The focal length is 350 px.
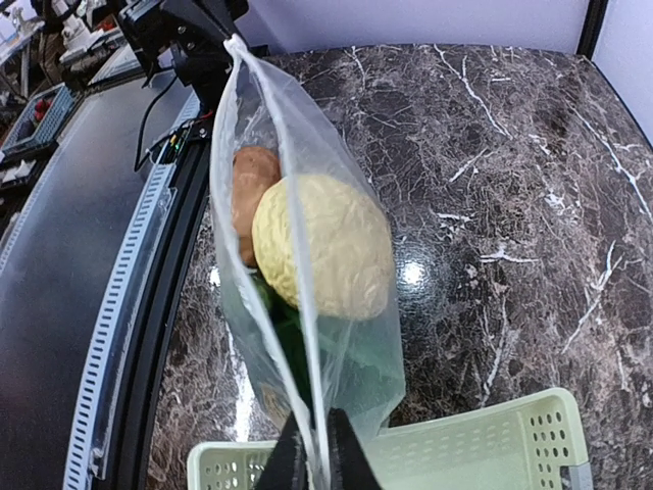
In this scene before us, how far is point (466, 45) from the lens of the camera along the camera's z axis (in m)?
0.565

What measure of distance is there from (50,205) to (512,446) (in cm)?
80.4

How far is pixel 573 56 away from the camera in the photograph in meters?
0.515

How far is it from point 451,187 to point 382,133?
0.132 m

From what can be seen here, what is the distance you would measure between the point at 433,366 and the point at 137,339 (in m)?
0.333

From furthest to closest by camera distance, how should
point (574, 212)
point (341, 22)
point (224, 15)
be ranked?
1. point (341, 22)
2. point (574, 212)
3. point (224, 15)

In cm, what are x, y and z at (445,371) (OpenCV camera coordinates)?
(12.1, 11.8, 30.0)

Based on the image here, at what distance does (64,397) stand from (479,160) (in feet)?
2.055

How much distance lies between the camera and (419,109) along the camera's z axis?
48.5 centimetres

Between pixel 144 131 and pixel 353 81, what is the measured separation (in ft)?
1.310

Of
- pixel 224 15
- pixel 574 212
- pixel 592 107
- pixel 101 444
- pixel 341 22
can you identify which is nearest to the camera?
pixel 224 15

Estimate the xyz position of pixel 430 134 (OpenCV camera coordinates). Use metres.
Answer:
(0.157, -0.155, 0.454)

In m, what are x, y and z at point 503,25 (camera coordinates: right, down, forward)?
(0.383, -0.453, 0.549)

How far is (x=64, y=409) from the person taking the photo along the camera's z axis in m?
0.334

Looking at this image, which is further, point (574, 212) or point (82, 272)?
point (82, 272)

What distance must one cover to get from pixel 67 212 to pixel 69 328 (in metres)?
0.238

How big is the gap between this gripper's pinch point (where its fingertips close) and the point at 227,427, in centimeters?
26.5

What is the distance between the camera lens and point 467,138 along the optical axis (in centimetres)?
43.9

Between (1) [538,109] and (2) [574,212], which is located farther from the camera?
(1) [538,109]

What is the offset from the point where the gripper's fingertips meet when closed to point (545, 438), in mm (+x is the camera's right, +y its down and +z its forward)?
(187, 106, 121)

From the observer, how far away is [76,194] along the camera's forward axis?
54.1cm

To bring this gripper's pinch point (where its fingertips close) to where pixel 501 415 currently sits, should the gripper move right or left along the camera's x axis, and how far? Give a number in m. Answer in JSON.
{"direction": "right", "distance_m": 0.170}

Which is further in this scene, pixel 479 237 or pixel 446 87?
pixel 446 87

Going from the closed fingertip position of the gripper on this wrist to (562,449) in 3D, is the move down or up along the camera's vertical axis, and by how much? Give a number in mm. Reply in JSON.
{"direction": "down", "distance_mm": 103}

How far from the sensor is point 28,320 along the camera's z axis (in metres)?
0.417

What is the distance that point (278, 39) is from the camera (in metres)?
0.646

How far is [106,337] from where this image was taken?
1.241ft
